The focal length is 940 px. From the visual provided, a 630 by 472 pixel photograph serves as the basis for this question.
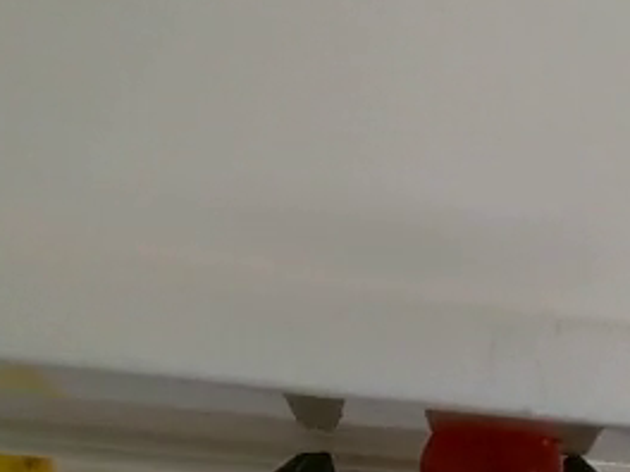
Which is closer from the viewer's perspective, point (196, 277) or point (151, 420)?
point (196, 277)

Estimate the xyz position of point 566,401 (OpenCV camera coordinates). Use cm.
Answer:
(2.3, 1.5, 8.3)

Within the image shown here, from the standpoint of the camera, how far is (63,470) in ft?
0.672

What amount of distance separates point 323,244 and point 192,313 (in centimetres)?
1.3

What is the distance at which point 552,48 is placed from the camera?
9.5 cm

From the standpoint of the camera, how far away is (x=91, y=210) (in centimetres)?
8.4

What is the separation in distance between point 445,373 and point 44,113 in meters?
0.041

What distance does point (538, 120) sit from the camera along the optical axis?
92mm

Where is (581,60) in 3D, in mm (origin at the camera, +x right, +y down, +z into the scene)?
(27, -18, 95)

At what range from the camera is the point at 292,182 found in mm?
87

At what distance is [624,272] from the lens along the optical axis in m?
0.088

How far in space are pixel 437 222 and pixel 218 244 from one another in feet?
0.065

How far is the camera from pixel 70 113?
0.284ft

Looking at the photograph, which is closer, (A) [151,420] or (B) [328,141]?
(B) [328,141]

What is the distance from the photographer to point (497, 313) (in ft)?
0.279

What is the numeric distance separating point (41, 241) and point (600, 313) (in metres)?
0.050

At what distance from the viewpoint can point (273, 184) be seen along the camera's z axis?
0.284 ft

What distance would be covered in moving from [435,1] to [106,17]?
31 millimetres

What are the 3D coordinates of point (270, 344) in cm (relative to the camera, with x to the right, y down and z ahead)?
(-0.4, 0.9, 8.2)

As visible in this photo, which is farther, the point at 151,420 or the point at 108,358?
the point at 151,420
